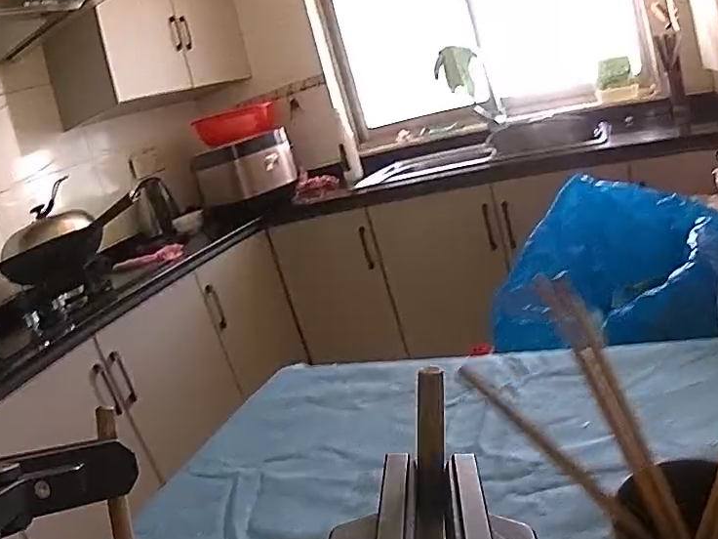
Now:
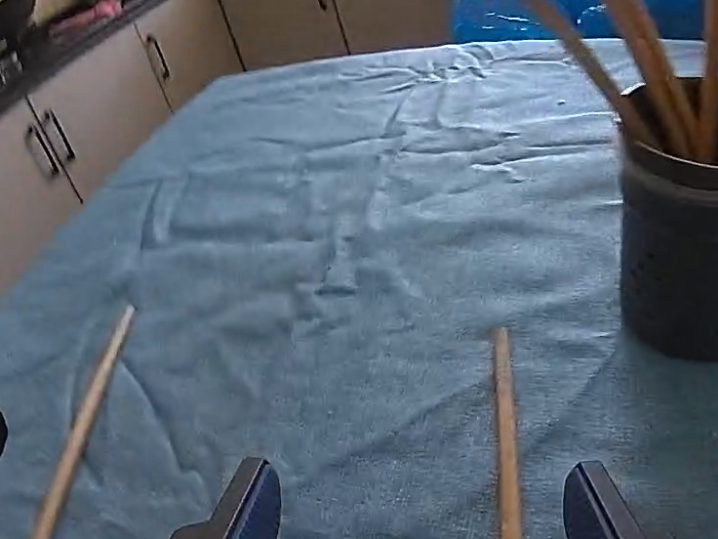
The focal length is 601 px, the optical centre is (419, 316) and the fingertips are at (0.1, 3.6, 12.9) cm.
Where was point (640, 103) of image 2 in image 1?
[629, 496]
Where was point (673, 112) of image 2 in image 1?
[656, 500]
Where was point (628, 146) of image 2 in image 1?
out of view
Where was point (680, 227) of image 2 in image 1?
out of view
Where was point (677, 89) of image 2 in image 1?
[658, 477]
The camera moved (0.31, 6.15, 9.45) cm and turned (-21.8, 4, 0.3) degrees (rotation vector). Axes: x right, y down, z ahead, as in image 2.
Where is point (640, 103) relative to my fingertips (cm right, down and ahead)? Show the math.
In image 1: (629, 496)
Lens distortion: too large to triangulate
Estimated depth: about 22.6 cm
Right of the camera: about 9.2 cm
Down from the camera: about -8.9 cm
Offset = (right, down, depth) - fingertips = (9.2, -8.9, 22.6) - (0.1, 3.6, 12.9) = (9.1, -12.5, 9.7) cm
Between the fingers? no
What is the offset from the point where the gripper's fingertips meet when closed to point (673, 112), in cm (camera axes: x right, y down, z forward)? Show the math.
In image 1: (656, 500)
Lens distortion: too large to triangulate
Estimated depth: about 22.3 cm
Right of the camera: about 10.6 cm
Down from the camera: about -8.5 cm
Offset = (right, down, depth) - fingertips = (10.6, -8.5, 22.3) - (0.1, 3.6, 12.9) = (10.5, -12.1, 9.4) cm
Between the fingers? no
